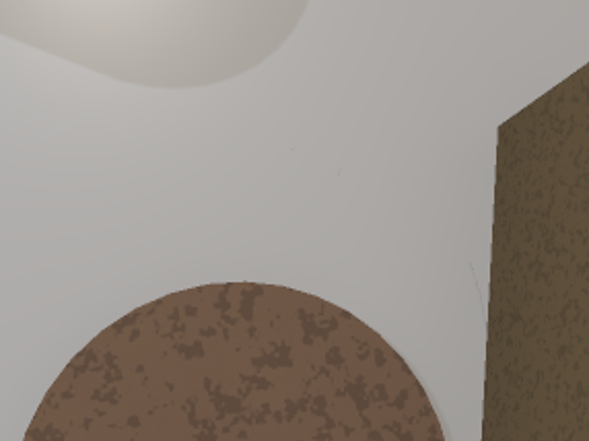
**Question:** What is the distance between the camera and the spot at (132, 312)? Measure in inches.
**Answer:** 6.8 in.

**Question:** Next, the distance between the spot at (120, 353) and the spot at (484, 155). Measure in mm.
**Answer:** The distance is about 111 mm.

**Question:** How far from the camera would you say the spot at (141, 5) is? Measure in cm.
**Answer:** I'd say 19.6 cm.

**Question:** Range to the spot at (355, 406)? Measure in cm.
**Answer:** About 18.0 cm.

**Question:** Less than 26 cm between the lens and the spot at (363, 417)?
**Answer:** yep

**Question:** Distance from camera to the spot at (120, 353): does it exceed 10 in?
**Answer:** nope

